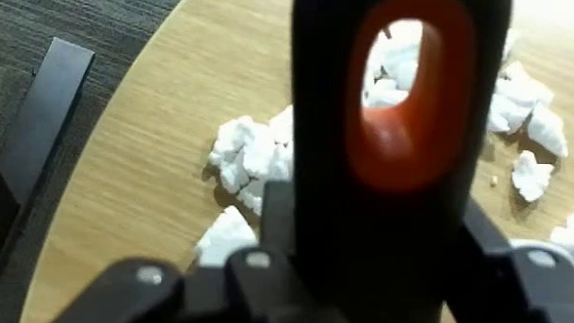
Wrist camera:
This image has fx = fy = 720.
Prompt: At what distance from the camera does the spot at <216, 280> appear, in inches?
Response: Estimated at 5.0 in.

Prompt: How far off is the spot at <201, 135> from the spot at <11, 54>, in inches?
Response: Looks like 36.6 in.

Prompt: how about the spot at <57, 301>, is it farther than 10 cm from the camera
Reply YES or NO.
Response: YES

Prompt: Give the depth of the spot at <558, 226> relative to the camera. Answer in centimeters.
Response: About 43.6 cm.

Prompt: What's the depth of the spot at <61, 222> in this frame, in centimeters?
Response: Looks like 37.4 cm.

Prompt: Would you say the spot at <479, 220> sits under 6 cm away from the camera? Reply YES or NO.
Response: NO

